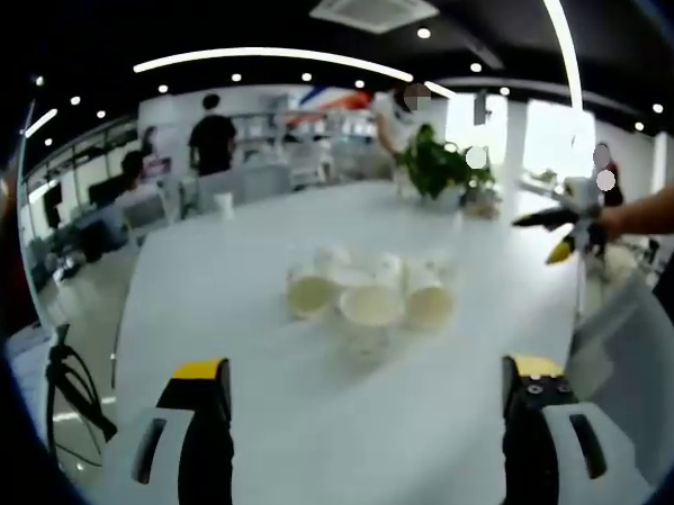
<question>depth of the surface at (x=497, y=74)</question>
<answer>~282.2 cm.</answer>
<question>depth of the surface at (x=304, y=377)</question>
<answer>~26.7 cm.</answer>
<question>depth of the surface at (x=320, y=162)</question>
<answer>~297.2 cm.</answer>
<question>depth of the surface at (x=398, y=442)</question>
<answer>~18.0 cm.</answer>
